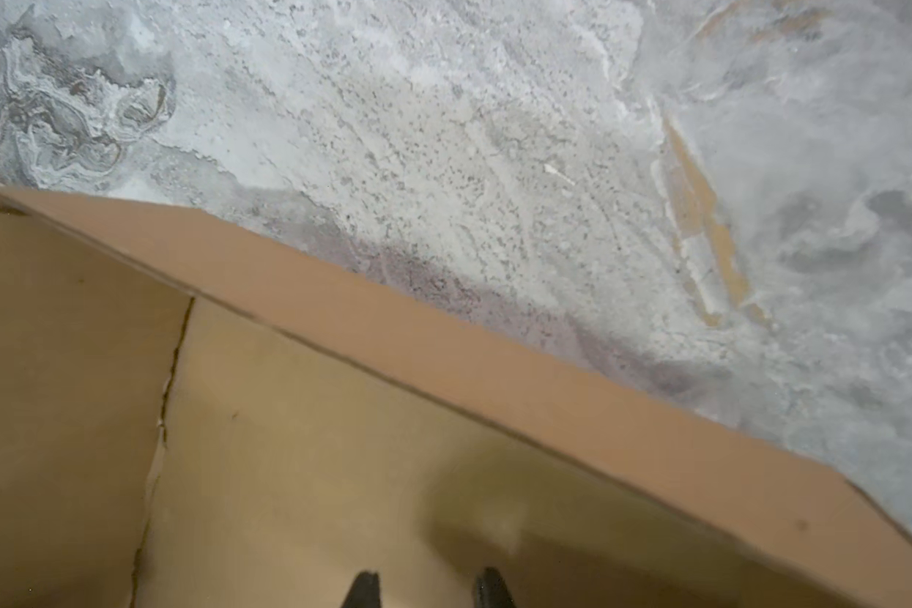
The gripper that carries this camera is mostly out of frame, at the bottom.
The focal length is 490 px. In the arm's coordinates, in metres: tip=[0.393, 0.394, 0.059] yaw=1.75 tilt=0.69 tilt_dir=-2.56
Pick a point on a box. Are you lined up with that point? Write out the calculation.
Box: pixel (212, 428)
Going straight down, the gripper lands at: (481, 543)
Offset right in the image ≈ -0.071 m
Offset up in the image ≈ 0.028 m
Image right, in the arm's axes = (cos(yaw), sin(yaw)) = (cos(1.75), sin(1.75)) = (-0.178, 0.984)
Image up, in the arm's axes = (-sin(yaw), cos(yaw)) = (-0.984, -0.178)
Move = offset right · image right + offset up · image up = -0.071 · (-0.178, 0.984) + 0.028 · (-0.984, -0.178) = (-0.015, -0.075) m
Target = tip + move = (0.393, 0.394) + (-0.015, -0.075) = (0.378, 0.319) m
Distance to move = √((-0.015)² + (-0.075)²) = 0.076 m
Lined up (within 0.02 m)? 0.076 ≥ 0.02, so no
